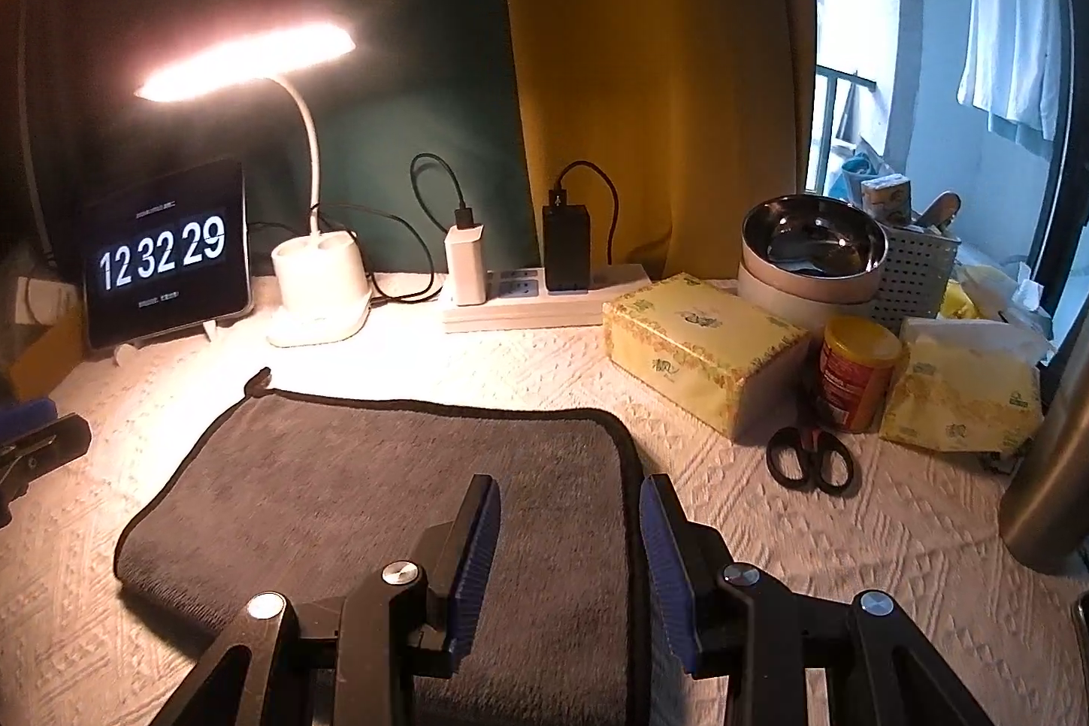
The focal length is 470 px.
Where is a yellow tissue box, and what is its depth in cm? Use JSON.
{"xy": [707, 349], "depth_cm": 27.5}
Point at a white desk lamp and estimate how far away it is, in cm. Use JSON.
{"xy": [319, 267], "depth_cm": 38.1}
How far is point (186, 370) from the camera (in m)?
0.333
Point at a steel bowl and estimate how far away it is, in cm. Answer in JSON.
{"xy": [815, 247], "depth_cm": 33.1}
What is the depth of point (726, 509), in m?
0.236
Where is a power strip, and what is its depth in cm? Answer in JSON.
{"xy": [519, 298], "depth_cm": 38.6}
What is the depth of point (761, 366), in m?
0.261
